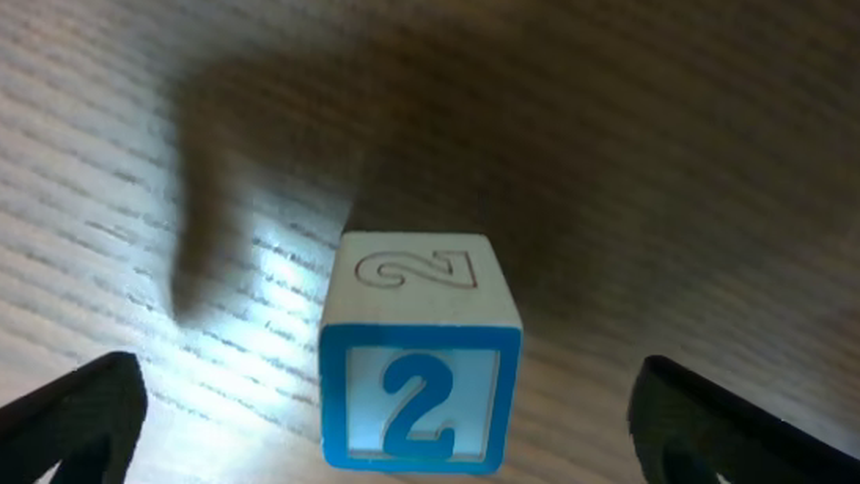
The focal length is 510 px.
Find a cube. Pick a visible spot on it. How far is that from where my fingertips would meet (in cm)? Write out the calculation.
Where the fingertips would meet: at (377, 383), depth ≈ 9.5 cm
Cube: at (422, 326), depth ≈ 7.4 cm
Forward = object depth − fingertip depth = 7.4 − 9.5 = -2.1 cm
Right of the fingertips ≈ 0.7 cm
Down from the fingertips ≈ -1.6 cm
Distance = √(forward² + right² + down²) = √((-2.1)² + 0.7² + (-1.6)²) = 2.7 cm
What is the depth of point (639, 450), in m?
0.093
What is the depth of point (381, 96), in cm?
9.3
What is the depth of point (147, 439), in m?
0.125
